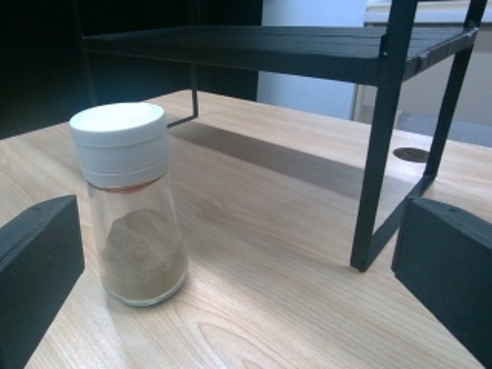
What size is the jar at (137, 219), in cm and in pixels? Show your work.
Real size ≈ 14.0 cm
Edges: (114, 103), (154, 303)
Size in pixels = sqrt((154 - 114)^2 + (303 - 103)^2) = 204 px
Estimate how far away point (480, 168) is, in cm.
40.4
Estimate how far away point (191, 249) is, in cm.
30.4
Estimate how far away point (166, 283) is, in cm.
23.7
